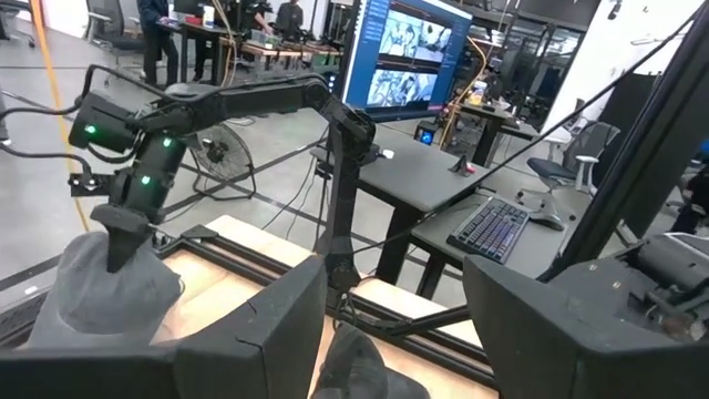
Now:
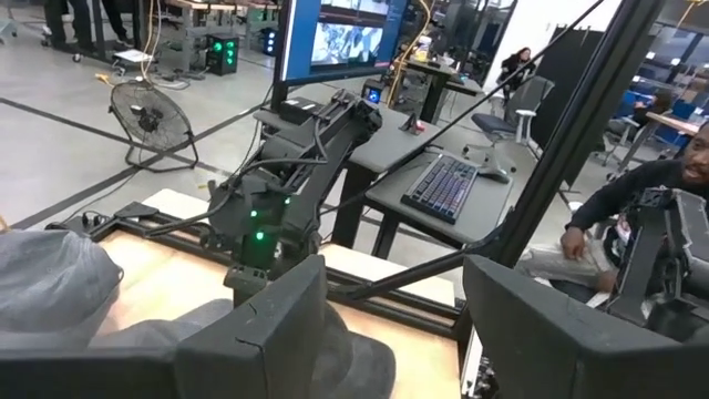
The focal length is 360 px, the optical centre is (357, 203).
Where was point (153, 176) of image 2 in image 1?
[215, 203]
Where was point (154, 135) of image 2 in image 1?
[219, 166]
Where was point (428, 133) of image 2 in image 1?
[477, 175]
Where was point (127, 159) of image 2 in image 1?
[194, 186]
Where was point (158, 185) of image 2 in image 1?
[219, 212]
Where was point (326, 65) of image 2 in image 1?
[380, 108]
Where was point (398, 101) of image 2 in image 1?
[450, 143]
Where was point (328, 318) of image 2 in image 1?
[364, 350]
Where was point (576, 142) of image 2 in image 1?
[628, 190]
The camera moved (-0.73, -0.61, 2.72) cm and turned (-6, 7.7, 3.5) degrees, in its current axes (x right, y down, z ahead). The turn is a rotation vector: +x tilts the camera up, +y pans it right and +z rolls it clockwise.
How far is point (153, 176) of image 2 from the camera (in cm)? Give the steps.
Same point in image 1: (215, 203)
Lens distortion: small
With the camera's turn undone = (215, 203) rotated by (6, -7.7, -3.5) degrees = (154, 175)
Disparity in x = 154 - 153 = 1 px, too small to triangulate
Depth by eye ~ 246.4 cm
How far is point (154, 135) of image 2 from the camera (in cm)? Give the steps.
Same point in image 1: (219, 166)
Lens distortion: small
With the camera's turn undone = (219, 166) rotated by (6, -7.7, -3.5) degrees = (154, 134)
Disparity in y = 134 - 135 = -1 px, too small to triangulate
Depth by eye ~ 253.1 cm
